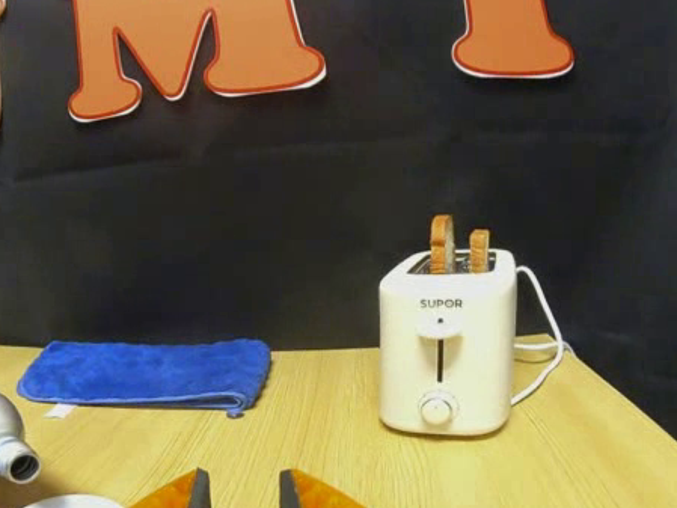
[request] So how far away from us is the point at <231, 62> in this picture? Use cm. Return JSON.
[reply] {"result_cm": 51.8}
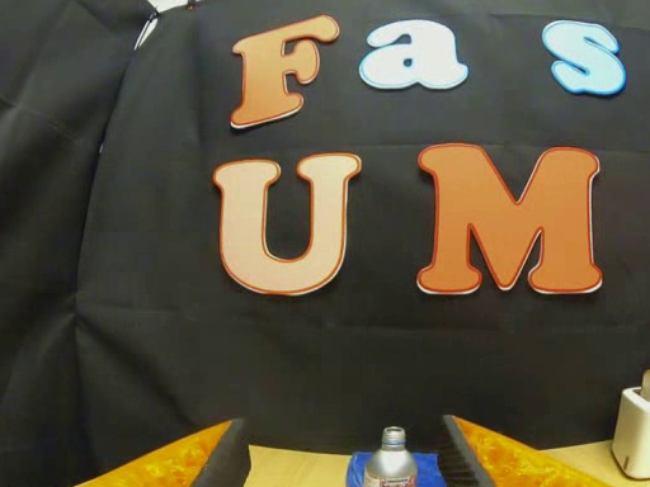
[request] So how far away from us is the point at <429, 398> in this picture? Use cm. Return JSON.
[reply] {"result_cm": 64.1}
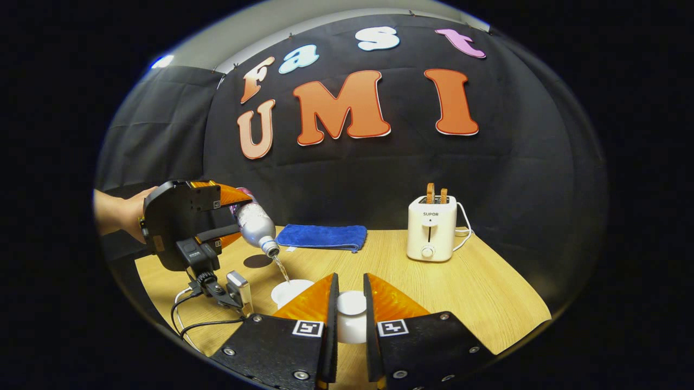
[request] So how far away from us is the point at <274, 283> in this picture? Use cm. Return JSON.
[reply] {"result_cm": 31.9}
